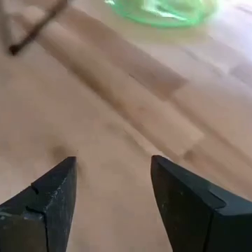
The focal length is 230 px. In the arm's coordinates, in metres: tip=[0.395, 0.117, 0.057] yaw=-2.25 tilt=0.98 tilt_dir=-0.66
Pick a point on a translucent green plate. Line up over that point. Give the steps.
Translucent green plate: at (163, 10)
Where the gripper would land: (112, 205)
Offset right in the image: about 0.083 m
Offset up in the image: about 0.265 m
Image right, in the arm's axes = (cos(yaw), sin(yaw)) = (cos(-2.25), sin(-2.25)) = (-0.628, -0.778)
Image up, in the arm's axes = (-sin(yaw), cos(yaw)) = (0.778, -0.628)
Move = offset right * image right + offset up * image up = 0.083 * (-0.628, -0.778) + 0.265 * (0.778, -0.628) = (0.154, -0.231) m
Goal = tip + move = (0.395, 0.117) + (0.154, -0.231) = (0.549, -0.114) m
Distance to move = sqrt(0.154^2 + (-0.231)^2) = 0.278 m
Lined up before the move (within 0.02 m)? 0.278 >= 0.02, so no
